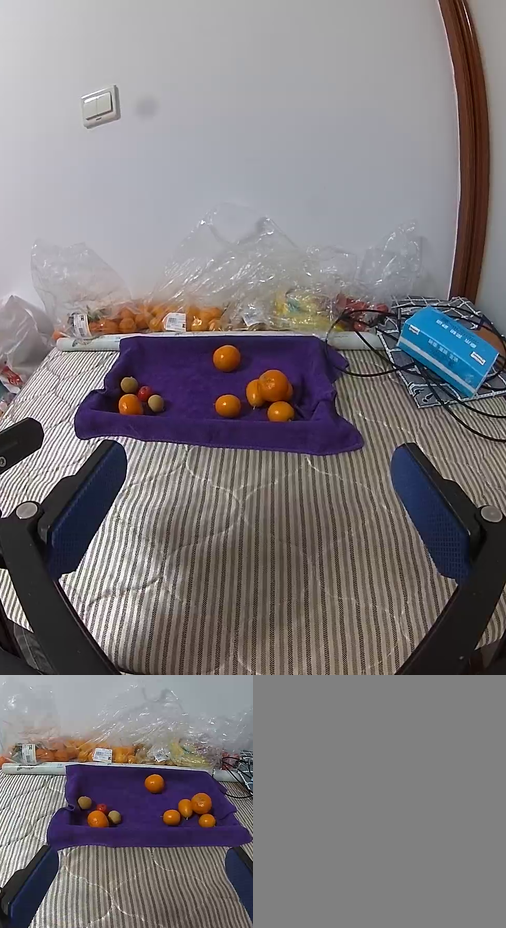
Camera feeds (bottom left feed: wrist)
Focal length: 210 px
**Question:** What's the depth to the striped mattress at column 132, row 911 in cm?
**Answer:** around 27.5 centimeters

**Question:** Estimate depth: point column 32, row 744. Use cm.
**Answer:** around 47.4 centimeters

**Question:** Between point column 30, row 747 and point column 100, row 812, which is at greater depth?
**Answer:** point column 30, row 747

